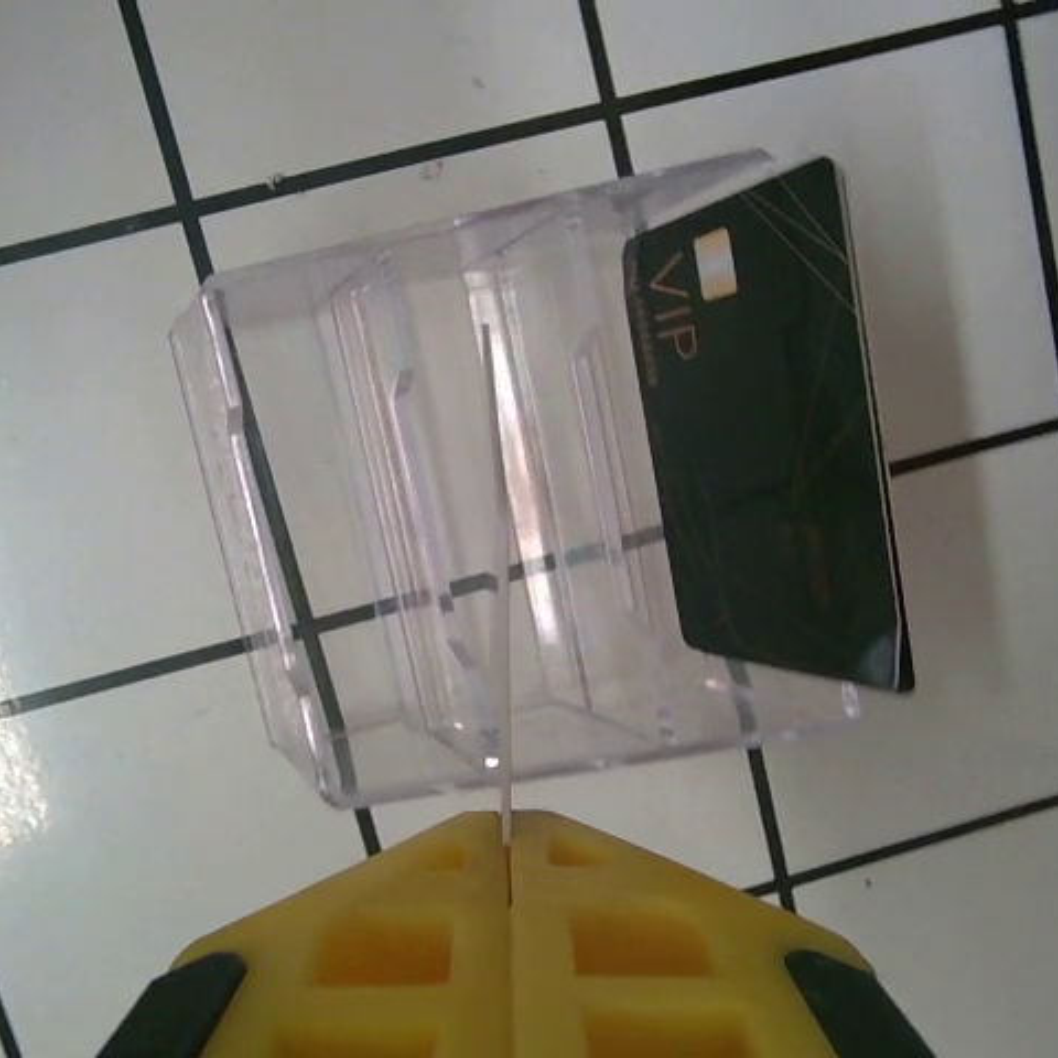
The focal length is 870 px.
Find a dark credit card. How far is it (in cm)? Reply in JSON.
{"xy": [741, 292], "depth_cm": 15.4}
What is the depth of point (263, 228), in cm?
19.7
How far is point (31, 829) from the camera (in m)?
0.209
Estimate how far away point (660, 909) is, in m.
0.069
